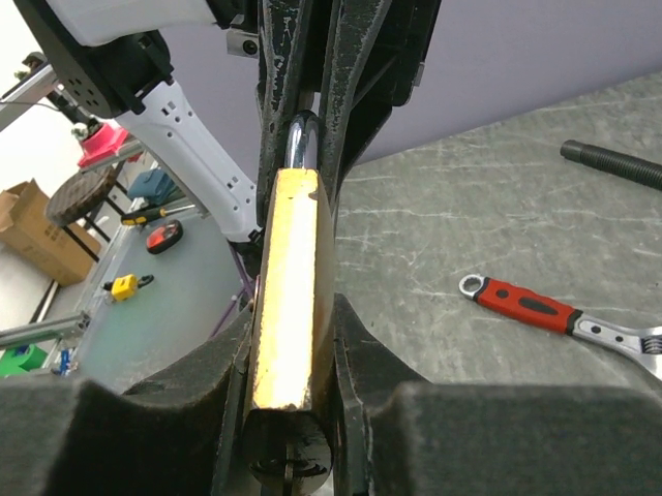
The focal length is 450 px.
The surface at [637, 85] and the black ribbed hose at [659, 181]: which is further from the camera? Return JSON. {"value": "surface at [637, 85]"}
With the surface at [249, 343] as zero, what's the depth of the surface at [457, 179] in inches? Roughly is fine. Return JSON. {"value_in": 23}
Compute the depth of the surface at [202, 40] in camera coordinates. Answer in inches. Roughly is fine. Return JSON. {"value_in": 27}
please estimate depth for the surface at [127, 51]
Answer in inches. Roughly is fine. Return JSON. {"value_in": 16}
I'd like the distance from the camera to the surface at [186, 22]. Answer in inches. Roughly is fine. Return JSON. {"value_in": 12}
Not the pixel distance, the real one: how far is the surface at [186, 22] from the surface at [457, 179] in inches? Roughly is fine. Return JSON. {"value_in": 19}
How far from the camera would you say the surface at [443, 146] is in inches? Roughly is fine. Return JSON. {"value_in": 30}
